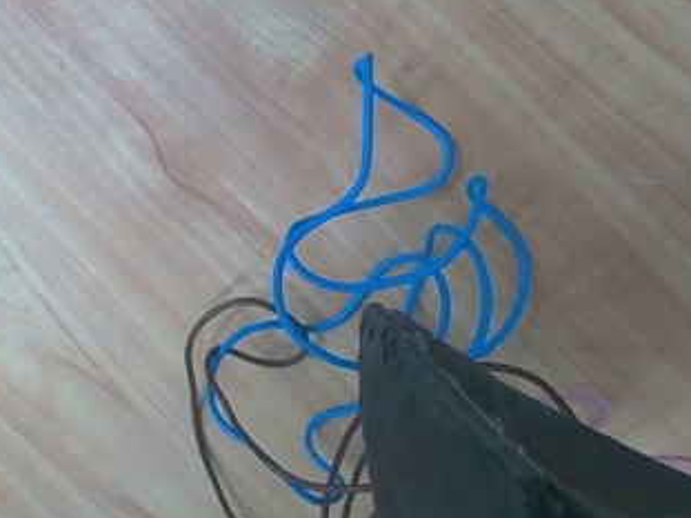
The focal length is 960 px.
Q1. Tell me how far into the scene the spot at (489, 210) sits, measured from the camera. (Unit: inches) A rough figure will do.
A1. 9

Q2. What is the Euclidean distance between the spot at (327, 387) and the spot at (596, 167) in inches? A rough figure will do.
A2. 3

Q3. Is it the spot at (327, 387) or the spot at (578, 41) that's closer to the camera?
A3. spot at (578, 41)

Q4. I'd like to know the distance between the spot at (516, 130) and the spot at (578, 41). (Unit: inches) A rough figure will do.
A4. 1

Q5. How far is the spot at (401, 134) from me, looking through this camera in inches? A rough figure will do.
A5. 9

Q6. The spot at (401, 134) and the spot at (572, 14): distance in inches? A rough figure will do.
A6. 2

Q7. Estimate depth: the spot at (596, 167). (Unit: inches) A rough figure will do.
A7. 9

Q8. Need depth of the spot at (516, 130) from the camera. (Unit: inches) A rough figure will do.
A8. 9

